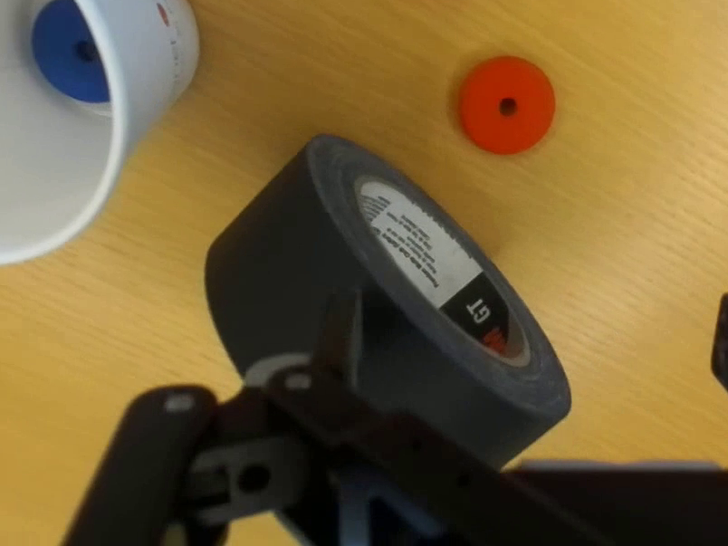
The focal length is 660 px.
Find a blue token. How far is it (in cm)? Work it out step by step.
Pixel: (64, 51)
Opposite edges: (48, 5), (83, 102)
Apparent size = √((83 - 48)² + (102 - 5)²) = 103 px
Real size ≈ 3.5 cm
Depth = focal length · real size / apparent size = 660 · 3.5 / 103 = 22.4 cm
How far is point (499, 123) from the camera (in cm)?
25.4
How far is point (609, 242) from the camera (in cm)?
28.4
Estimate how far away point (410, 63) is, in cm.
25.5
